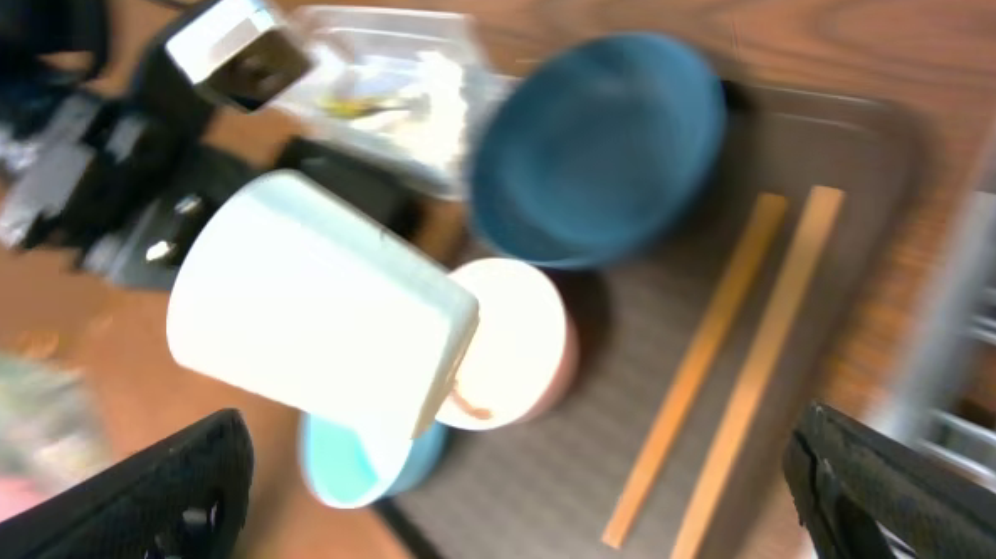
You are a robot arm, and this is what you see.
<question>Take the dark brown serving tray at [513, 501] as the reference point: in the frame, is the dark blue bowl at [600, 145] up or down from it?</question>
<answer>Up.</answer>
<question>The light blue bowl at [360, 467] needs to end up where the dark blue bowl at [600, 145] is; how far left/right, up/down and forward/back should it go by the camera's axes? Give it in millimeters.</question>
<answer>193 mm right; 258 mm up; 19 mm forward.</answer>
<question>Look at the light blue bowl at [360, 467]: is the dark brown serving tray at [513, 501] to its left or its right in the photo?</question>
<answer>Right.</answer>
